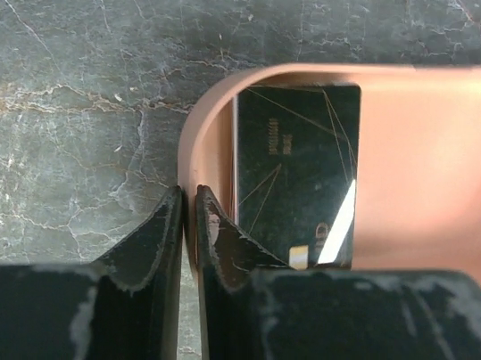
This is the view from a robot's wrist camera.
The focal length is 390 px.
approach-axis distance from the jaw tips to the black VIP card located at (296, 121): 1 inch.
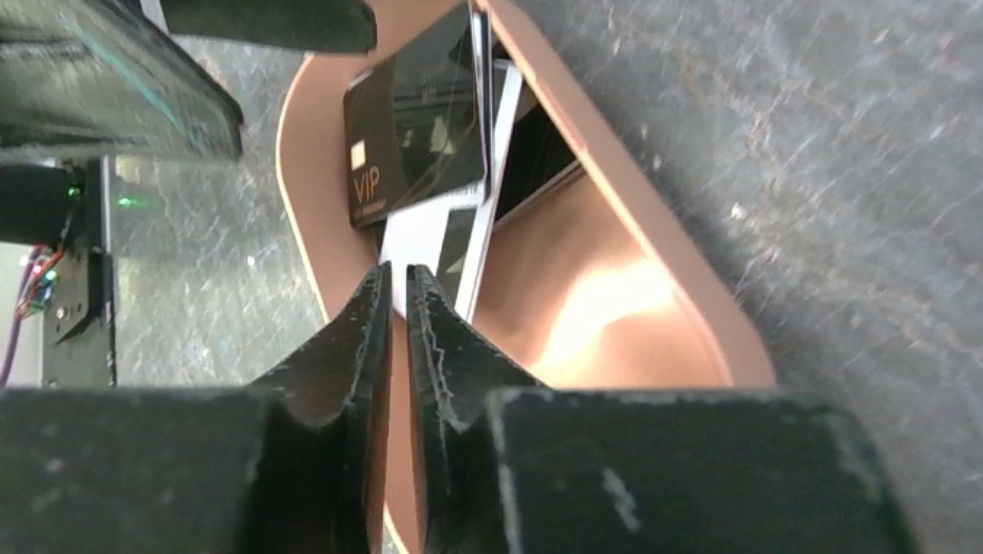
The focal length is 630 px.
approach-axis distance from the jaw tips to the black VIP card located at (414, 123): 3 inches.
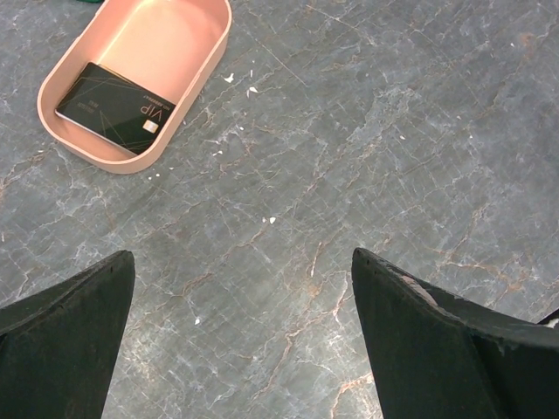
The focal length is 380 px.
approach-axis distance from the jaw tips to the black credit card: 8 inches.
